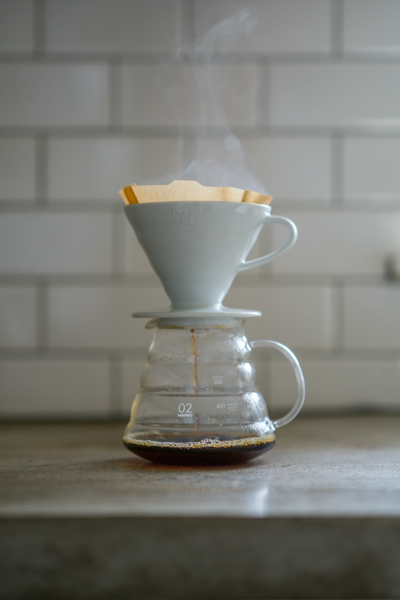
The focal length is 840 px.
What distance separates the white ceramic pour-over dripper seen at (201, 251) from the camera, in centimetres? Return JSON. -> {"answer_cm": 66.0}
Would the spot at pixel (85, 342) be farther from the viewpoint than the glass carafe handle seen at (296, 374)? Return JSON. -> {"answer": true}
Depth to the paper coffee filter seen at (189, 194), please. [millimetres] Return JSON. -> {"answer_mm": 660}
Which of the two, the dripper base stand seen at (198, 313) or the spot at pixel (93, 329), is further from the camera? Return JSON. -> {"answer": "spot at pixel (93, 329)"}
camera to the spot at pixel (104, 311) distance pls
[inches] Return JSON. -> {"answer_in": 40.7}
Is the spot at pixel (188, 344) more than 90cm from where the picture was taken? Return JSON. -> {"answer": false}
